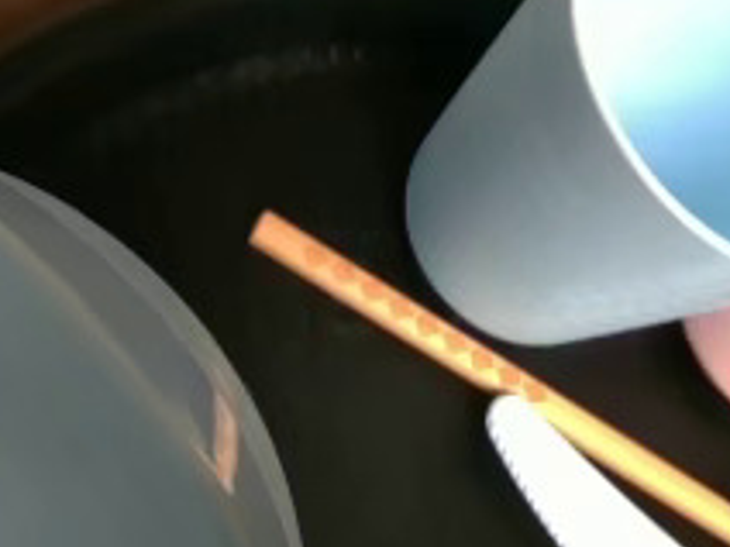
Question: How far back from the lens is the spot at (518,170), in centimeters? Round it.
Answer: Around 20 centimeters.

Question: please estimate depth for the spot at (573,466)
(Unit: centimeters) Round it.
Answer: Looks like 24 centimeters.

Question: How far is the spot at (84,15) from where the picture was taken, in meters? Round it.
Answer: Roughly 0.22 meters from the viewpoint.

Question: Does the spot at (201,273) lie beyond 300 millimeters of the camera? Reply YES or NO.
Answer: NO

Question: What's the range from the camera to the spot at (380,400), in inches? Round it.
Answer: It's 9 inches away.

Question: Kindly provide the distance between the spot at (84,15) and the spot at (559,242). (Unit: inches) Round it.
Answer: They're about 4 inches apart.

